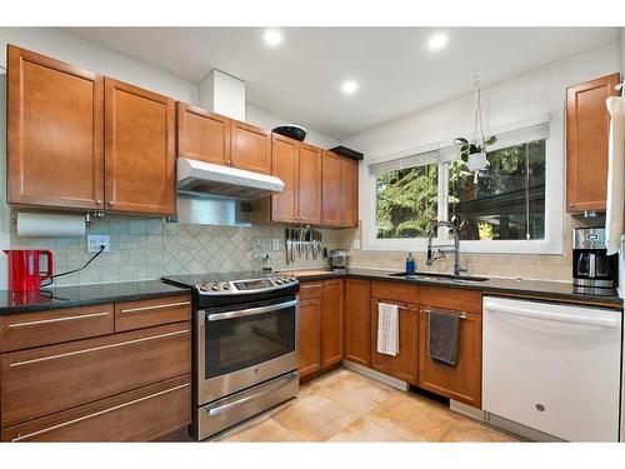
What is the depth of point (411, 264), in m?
2.838
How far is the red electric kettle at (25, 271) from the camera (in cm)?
160.1
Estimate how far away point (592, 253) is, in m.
1.902
